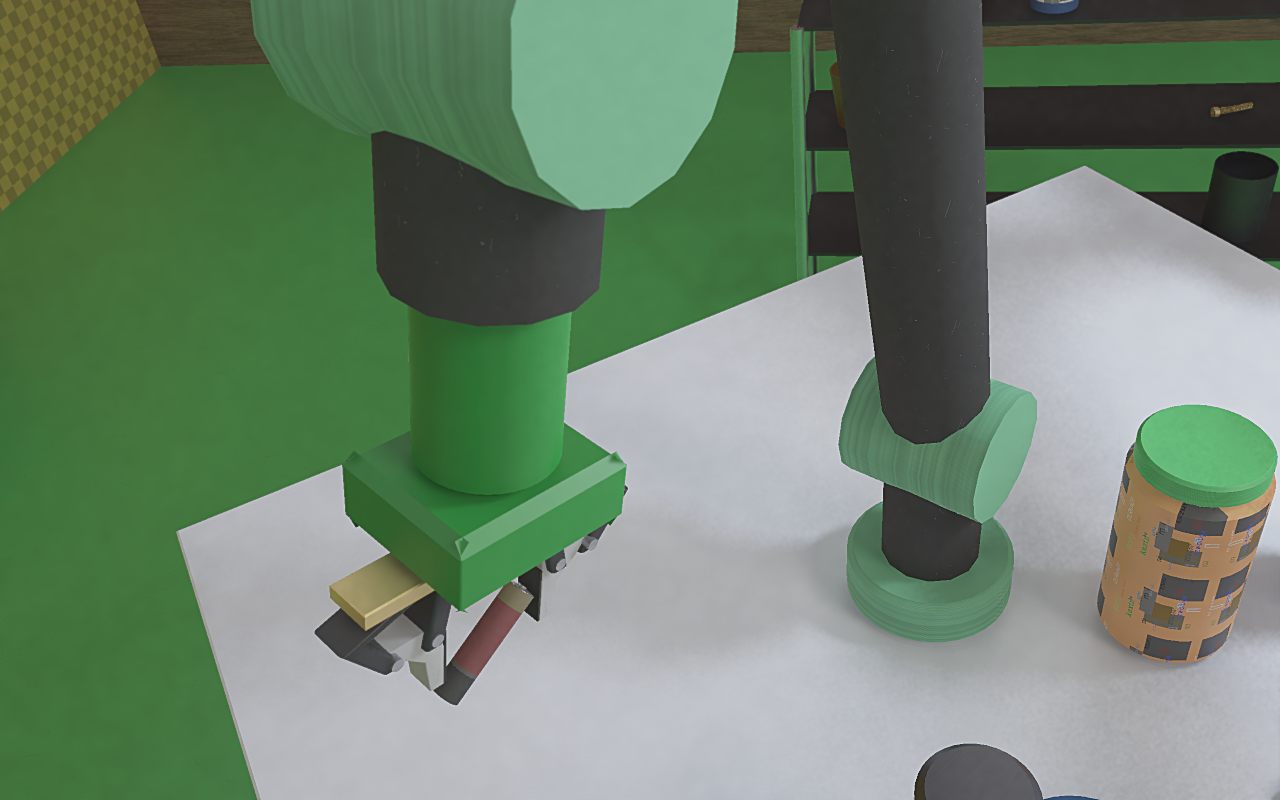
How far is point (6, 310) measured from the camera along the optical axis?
292.8cm

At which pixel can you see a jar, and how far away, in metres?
(1186, 531), 0.631 metres

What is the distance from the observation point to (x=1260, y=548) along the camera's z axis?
761mm

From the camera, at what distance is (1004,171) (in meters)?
2.925

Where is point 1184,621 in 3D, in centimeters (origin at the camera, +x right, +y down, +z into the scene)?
(30.5, 12.4, 67.2)

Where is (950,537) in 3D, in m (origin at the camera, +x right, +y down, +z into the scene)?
(0.181, 0.080, 0.700)

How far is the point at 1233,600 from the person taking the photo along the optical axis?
67.0 centimetres

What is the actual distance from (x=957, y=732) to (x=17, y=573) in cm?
203.0

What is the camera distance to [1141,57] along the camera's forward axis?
330.8 cm

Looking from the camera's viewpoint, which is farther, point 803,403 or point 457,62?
point 803,403

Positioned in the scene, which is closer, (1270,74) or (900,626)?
(900,626)

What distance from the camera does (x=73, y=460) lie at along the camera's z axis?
2451 mm

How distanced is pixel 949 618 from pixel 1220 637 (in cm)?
15.1

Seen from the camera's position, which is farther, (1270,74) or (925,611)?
(1270,74)

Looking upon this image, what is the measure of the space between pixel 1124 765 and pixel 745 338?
0.451 meters

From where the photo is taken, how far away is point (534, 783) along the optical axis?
0.687 meters

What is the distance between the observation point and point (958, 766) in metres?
0.517

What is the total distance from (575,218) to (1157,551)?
0.483m
